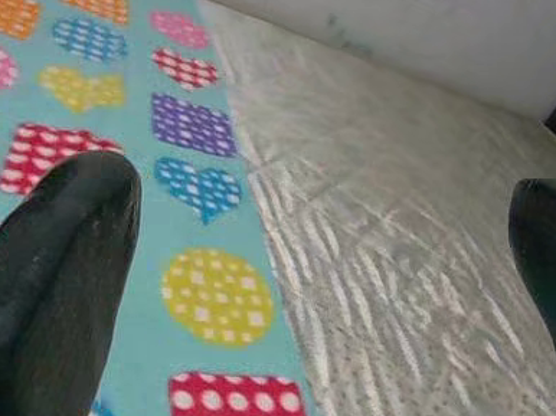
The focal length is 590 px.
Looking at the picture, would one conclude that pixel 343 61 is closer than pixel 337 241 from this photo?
No

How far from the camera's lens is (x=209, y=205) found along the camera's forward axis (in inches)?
29.77

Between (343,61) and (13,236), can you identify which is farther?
(343,61)

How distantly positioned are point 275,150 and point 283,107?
0.17 m

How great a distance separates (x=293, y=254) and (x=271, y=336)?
151mm

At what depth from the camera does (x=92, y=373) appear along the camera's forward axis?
8.6cm

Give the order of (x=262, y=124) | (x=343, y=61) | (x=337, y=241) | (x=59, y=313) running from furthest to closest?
(x=343, y=61) → (x=262, y=124) → (x=337, y=241) → (x=59, y=313)

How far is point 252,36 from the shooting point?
1.28m

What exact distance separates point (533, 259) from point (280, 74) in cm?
113.1

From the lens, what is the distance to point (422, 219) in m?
0.98

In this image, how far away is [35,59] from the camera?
82.1 cm

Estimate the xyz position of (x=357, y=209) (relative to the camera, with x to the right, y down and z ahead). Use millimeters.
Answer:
(127, 1, 914)

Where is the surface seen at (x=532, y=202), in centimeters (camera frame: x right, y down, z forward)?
(4.2, -0.1, 9.6)

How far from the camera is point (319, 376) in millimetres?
625

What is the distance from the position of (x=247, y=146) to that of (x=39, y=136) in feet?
1.03

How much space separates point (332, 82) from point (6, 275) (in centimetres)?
126.3

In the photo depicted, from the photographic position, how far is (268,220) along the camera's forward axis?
0.79m

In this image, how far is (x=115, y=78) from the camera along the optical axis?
0.88 m

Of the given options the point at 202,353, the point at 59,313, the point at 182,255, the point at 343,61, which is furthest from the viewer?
the point at 343,61

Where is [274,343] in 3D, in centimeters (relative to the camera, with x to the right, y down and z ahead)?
(-0.2, 14.0, 62.8)

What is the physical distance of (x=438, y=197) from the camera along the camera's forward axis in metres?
1.07

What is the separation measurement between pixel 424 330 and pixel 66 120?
532 millimetres

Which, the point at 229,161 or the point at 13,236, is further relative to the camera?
the point at 229,161
